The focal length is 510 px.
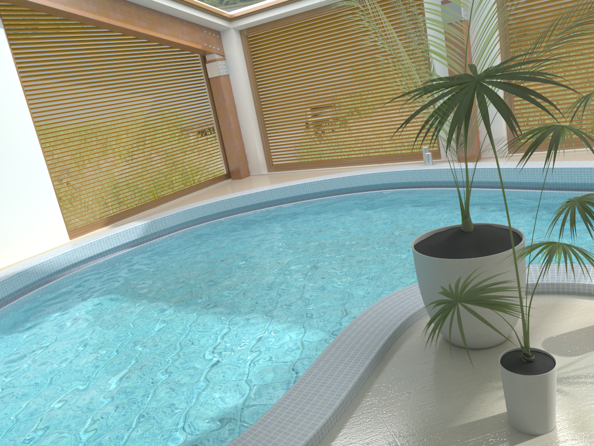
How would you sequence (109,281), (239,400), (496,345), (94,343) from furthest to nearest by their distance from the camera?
(109,281)
(94,343)
(239,400)
(496,345)

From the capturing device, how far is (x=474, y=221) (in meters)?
6.31

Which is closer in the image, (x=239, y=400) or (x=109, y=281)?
(x=239, y=400)

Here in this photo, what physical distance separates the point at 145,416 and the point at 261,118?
826cm

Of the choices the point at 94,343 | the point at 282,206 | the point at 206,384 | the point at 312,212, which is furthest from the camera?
the point at 282,206

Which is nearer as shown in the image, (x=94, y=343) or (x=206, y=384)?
(x=206, y=384)

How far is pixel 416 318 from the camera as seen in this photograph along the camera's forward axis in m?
3.61

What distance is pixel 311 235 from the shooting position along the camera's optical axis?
7.03 meters

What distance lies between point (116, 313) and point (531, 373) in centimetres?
445

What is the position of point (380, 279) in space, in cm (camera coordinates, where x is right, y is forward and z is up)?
(83, 514, -56)

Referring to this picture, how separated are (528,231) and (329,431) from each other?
394cm

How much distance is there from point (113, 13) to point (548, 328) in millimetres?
8140

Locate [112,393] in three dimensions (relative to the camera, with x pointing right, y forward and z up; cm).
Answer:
(-142, 396, -131)

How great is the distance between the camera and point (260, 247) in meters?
6.95

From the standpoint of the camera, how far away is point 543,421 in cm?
235

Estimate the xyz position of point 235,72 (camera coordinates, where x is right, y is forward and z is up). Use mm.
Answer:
(-1289, 10729, 3128)

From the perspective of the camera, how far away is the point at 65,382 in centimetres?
427

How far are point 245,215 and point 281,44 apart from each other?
12.7 feet

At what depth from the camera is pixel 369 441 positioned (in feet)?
8.35

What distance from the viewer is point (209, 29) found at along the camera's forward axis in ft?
34.0

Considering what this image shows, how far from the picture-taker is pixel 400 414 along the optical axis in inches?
106

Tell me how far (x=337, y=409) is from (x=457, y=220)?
14.0 feet
